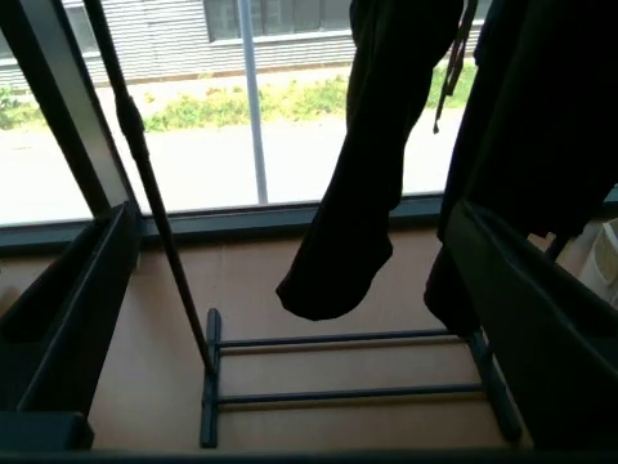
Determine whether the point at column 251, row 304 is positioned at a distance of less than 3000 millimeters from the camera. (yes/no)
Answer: Yes
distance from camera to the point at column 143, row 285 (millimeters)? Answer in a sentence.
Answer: The range from the camera to the point at column 143, row 285 is 1390 millimeters.
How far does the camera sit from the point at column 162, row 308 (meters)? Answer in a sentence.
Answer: The camera sees the point at column 162, row 308 at a depth of 1.329 meters.
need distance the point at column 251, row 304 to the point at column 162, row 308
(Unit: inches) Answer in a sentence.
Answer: In the real scene, the point at column 251, row 304 and the point at column 162, row 308 are separated by 11.6 inches, point to point.
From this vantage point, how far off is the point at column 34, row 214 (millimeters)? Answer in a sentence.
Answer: Relative to the camera, the point at column 34, row 214 sits at a depth of 1550 millimeters.
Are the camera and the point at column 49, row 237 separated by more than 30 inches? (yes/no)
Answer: Yes
